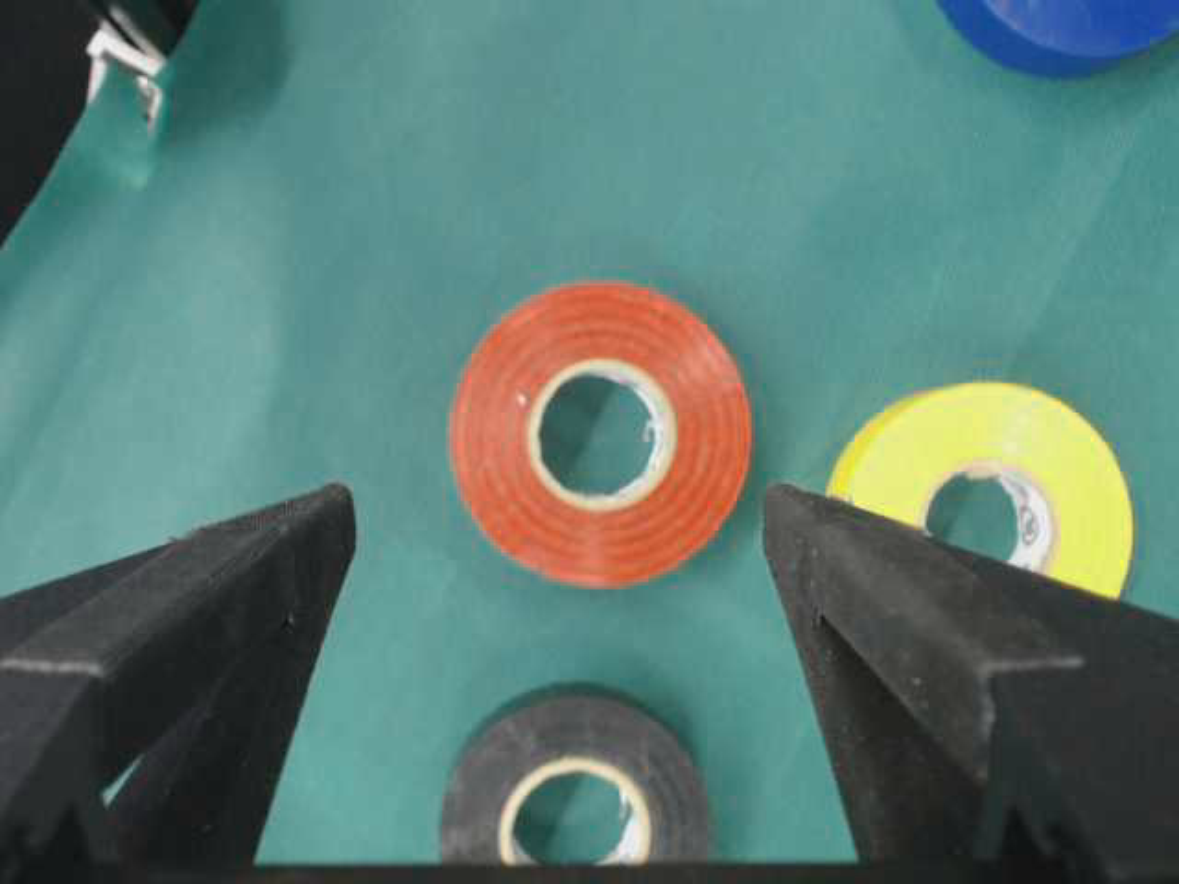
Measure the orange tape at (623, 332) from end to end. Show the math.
True size ≈ 7.2 cm
Endpoints: (561, 579), (641, 287)
Size in the image = sqrt((641 - 561)^2 + (579 - 287)^2) = 303 px
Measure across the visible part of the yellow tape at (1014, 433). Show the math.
True size ≈ 6.8 cm
Endpoints: (871, 420), (1132, 515)
Size in the image = sqrt((1132 - 871)^2 + (515 - 420)^2) = 278 px
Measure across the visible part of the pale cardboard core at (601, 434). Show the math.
True size ≈ 3.6 cm
Endpoints: (601, 360), (601, 511)
Size in the image = 511 - 360 = 151 px
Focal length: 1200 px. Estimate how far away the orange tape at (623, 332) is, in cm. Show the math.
Distance = focal length * true size / size in the image = 1200 * 7.2 / 303 = 28.5 cm
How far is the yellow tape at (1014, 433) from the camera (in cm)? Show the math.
Distance = focal length * true size / size in the image = 1200 * 6.8 / 278 = 29.4 cm
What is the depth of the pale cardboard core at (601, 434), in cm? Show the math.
Distance = focal length * true size / size in the image = 1200 * 3.6 / 151 = 28.6 cm
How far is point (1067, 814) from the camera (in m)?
0.08
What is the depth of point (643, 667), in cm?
30.7
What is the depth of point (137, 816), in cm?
11.6
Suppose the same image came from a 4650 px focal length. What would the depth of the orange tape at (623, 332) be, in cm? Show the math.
Distance = focal length * true size / size in the image = 4650 * 7.2 / 303 = 110.5 cm
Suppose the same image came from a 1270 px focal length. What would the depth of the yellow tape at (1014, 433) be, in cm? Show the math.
Distance = focal length * true size / size in the image = 1270 * 6.8 / 278 = 31.1 cm
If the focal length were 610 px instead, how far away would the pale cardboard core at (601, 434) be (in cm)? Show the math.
Distance = focal length * true size / size in the image = 610 * 3.6 / 151 = 14.5 cm
